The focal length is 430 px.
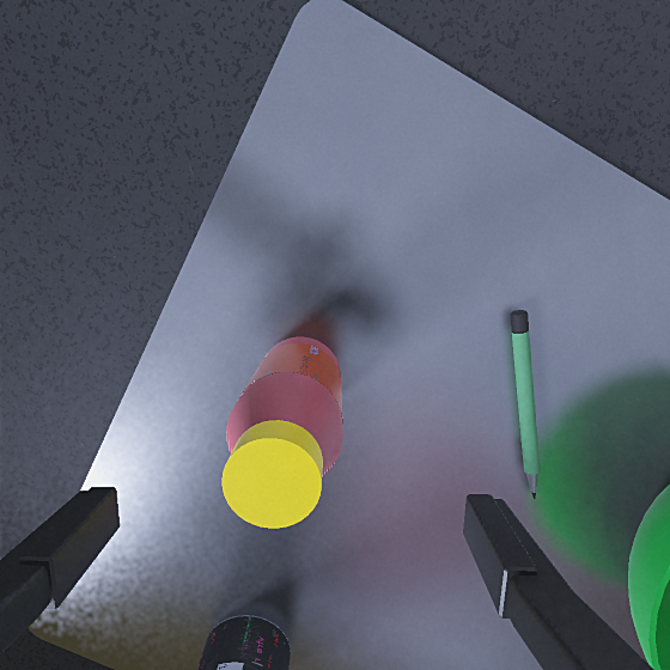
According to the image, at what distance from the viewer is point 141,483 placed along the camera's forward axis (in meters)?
0.247

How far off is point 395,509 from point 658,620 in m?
0.159

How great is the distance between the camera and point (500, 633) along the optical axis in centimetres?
26.8

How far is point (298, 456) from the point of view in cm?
12.7

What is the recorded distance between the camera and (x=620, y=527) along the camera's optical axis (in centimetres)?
25.2

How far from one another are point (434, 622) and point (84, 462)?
9.18 inches

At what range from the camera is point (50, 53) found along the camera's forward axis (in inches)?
7.93

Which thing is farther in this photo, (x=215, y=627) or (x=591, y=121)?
(x=215, y=627)

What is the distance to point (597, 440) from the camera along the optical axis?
0.240m

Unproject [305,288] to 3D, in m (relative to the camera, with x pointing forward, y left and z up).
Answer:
(0.223, 0.015, 0.024)

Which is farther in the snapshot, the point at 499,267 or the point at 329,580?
the point at 329,580

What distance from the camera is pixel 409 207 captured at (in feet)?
0.703

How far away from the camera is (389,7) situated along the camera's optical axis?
0.197 m

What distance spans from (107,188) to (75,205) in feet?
0.061

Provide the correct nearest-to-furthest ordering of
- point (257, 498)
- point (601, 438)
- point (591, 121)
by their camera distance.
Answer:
point (257, 498)
point (591, 121)
point (601, 438)

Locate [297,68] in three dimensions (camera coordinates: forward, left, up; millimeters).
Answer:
(201, 18, 125)

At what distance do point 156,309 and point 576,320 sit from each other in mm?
223

